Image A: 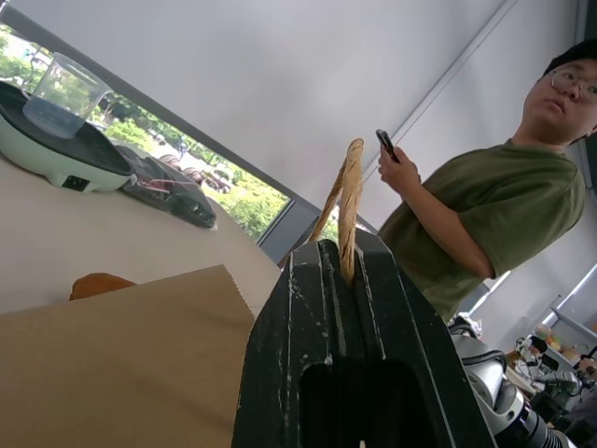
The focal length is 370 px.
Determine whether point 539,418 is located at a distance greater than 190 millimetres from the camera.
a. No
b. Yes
b
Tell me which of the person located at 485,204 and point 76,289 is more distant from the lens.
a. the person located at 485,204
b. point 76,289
a
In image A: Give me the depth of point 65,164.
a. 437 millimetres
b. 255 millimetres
a
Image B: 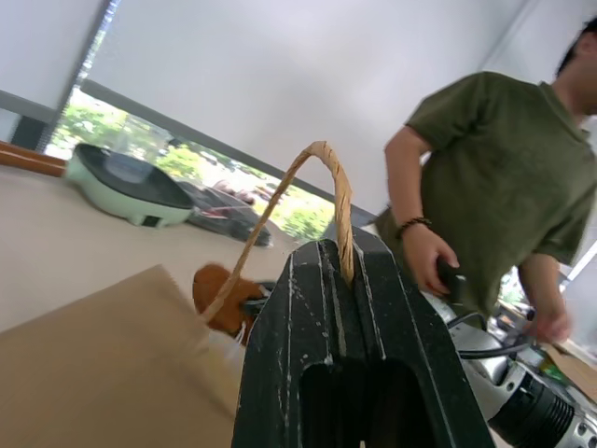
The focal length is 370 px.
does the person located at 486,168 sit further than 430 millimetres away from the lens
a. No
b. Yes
b
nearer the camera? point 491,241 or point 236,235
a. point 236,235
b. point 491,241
a
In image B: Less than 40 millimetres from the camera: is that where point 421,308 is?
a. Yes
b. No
b
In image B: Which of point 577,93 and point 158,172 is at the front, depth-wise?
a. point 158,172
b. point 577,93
a
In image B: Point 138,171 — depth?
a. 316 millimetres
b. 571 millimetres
b
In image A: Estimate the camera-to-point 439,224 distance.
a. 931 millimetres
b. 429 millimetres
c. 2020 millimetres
a
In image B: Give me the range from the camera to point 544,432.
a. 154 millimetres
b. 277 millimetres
b
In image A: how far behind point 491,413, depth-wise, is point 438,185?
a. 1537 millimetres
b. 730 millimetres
b
